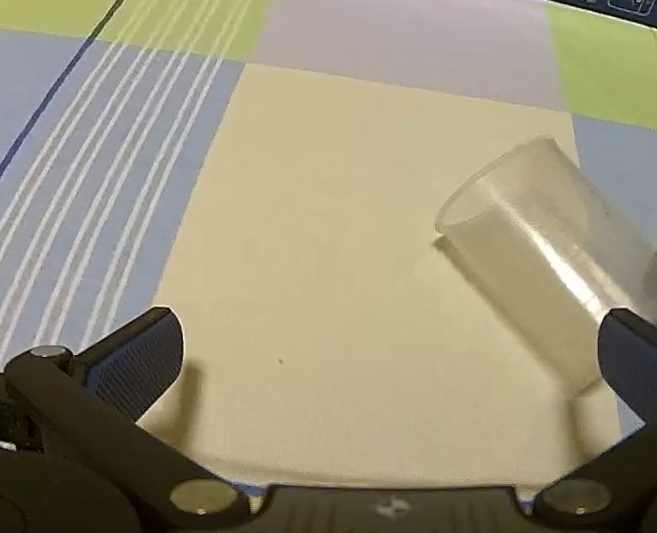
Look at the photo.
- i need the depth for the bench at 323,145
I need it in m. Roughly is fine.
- 0.23m
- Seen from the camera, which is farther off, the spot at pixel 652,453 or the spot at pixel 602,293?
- The spot at pixel 602,293
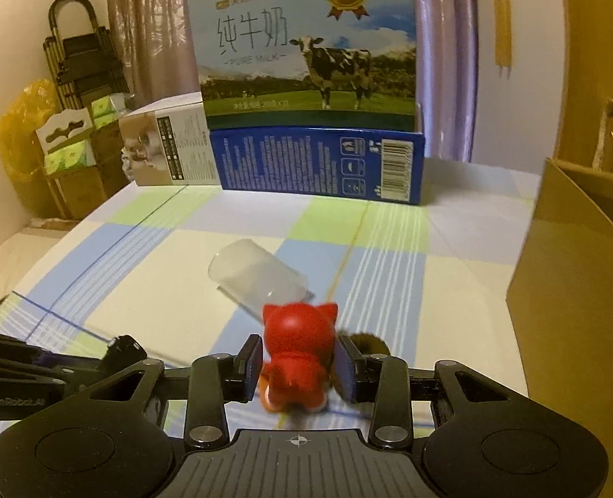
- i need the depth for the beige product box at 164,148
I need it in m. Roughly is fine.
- 0.43m
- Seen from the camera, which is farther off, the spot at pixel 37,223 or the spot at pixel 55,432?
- The spot at pixel 37,223
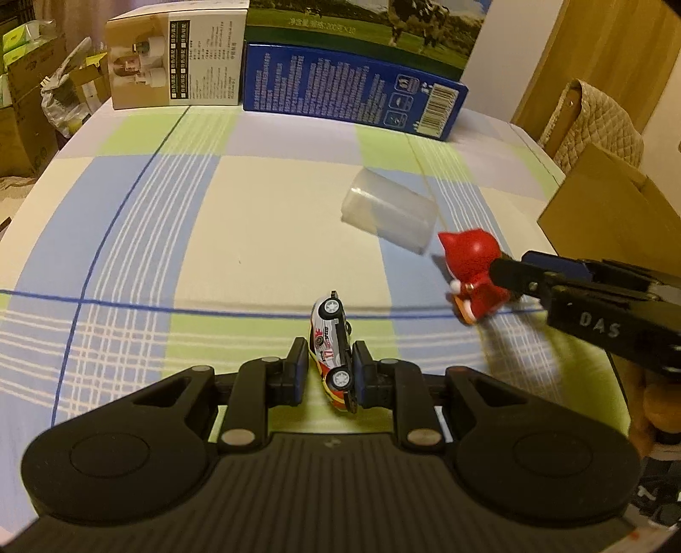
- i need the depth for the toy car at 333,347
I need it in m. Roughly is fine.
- 0.15m
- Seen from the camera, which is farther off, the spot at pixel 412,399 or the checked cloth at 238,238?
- The checked cloth at 238,238
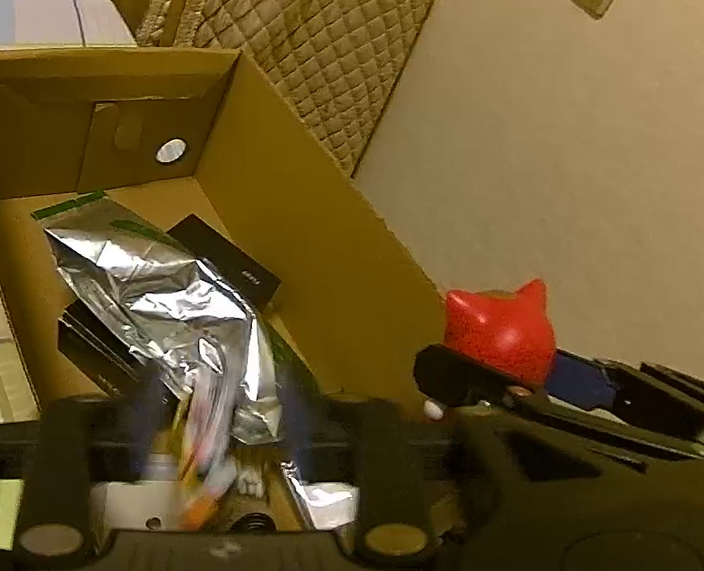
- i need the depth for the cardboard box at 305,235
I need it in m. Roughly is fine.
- 0.39m
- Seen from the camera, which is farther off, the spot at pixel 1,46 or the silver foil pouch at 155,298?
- The spot at pixel 1,46
